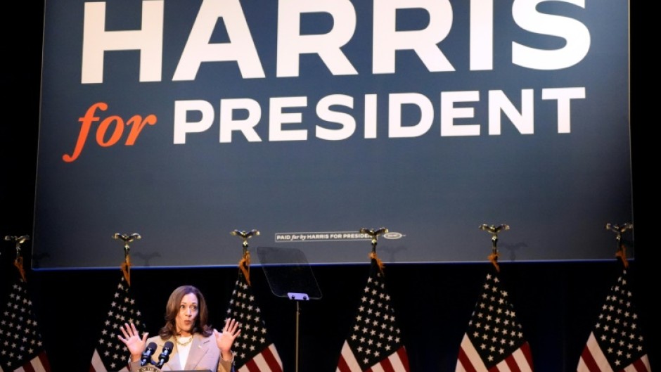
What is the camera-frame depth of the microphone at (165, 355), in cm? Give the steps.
Edges: (170, 341), (159, 368)
Physical size across the line of sight: about 13.5 cm
Size in pixels = sqrt((170 - 159)^2 + (368 - 341)^2) = 29 px
Focal length: about 2090 px
Distance = focal length * physical size / size in pixels = 2090 * 13.5 / 29 = 972.9 cm
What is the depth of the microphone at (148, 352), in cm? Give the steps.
Edges: (151, 342), (146, 365)
Physical size across the line of sight: about 10.9 cm
Size in pixels = sqrt((151 - 146)^2 + (365 - 342)^2) = 24 px
Distance = focal length * physical size / size in pixels = 2090 * 10.9 / 24 = 949.2 cm
